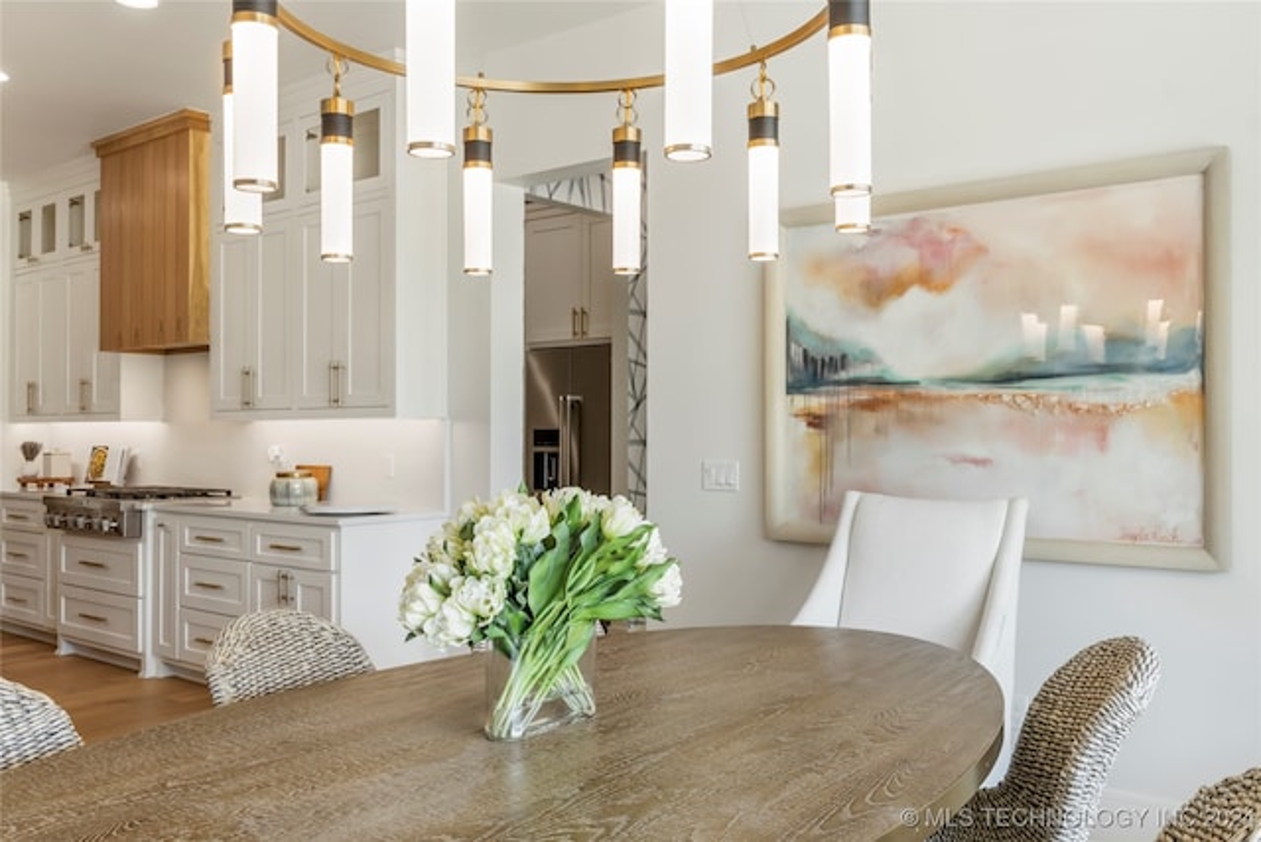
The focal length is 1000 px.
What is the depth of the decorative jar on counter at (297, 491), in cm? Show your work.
Opposite edges: (269, 489), (318, 489)
Physical size ≈ 24.4 cm
Size in the image = 318 - 269 = 49 px
Depth = focal length · physical size / size in the image = 1000 · 24.4 / 49 = 498.0 cm
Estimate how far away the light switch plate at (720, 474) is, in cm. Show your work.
Opposite edges: (701, 476), (740, 476)
Physical size ≈ 14.8 cm
Size in the image = 740 - 701 = 39 px
Depth = focal length · physical size / size in the image = 1000 · 14.8 / 39 = 379.5 cm
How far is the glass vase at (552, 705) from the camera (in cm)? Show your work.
Opposite edges: (484, 686), (594, 686)
Physical size ≈ 17.0 cm
Size in the image = 594 - 484 = 110 px
Depth = focal length · physical size / size in the image = 1000 · 17.0 / 110 = 154.5 cm
